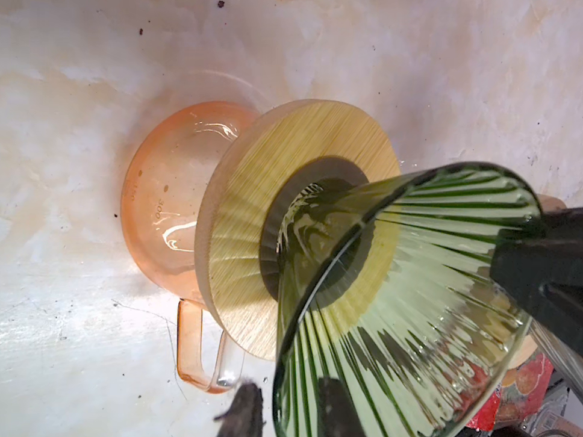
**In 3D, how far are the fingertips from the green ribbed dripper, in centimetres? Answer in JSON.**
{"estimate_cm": 8.6}

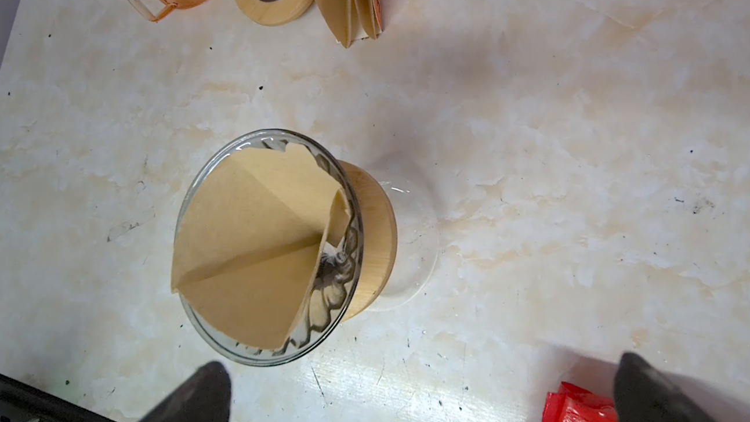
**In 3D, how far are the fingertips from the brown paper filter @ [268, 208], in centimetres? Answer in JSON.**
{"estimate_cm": 16.7}

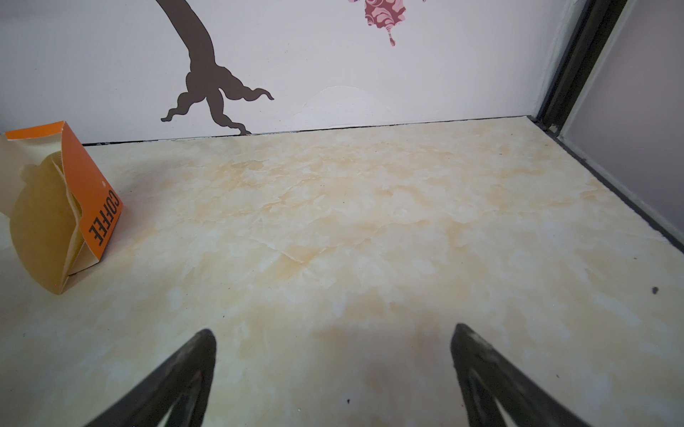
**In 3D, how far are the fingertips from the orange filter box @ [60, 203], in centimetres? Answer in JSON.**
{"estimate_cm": 30.8}

